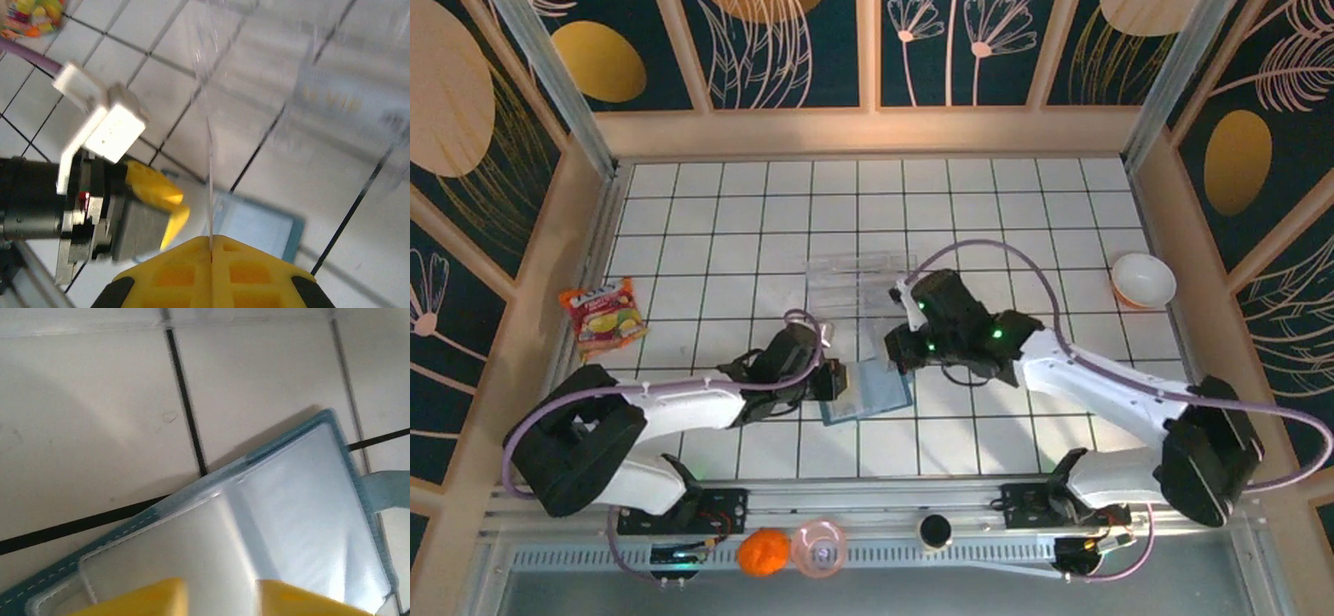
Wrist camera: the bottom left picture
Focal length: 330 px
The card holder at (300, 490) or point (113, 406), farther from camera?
The card holder at (300, 490).
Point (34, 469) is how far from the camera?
101 millimetres.
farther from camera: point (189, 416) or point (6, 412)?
Point (189, 416).
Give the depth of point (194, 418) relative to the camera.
130 millimetres.
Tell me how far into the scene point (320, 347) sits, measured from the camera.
170 millimetres.
